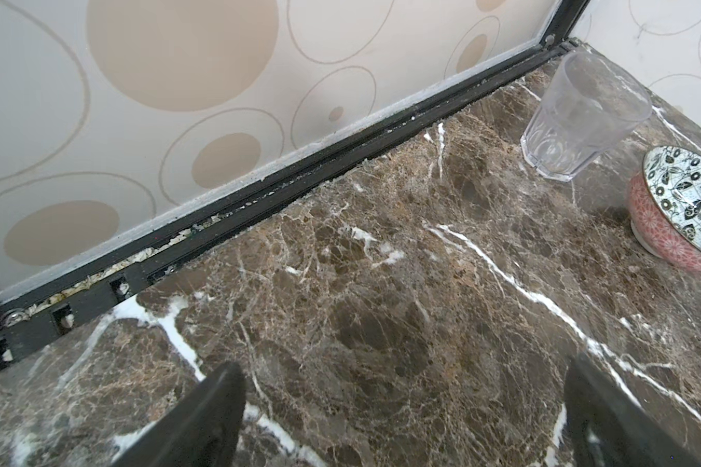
1. Forward gap along the approach axis between gripper tips and the bowl located at [698, 222] (millimeters)? Roughly is fine.
222
2. How far do I need to slide sideways to line up with the bowl located at [698, 222] (millimeters)? Roughly is fine.
right by 288
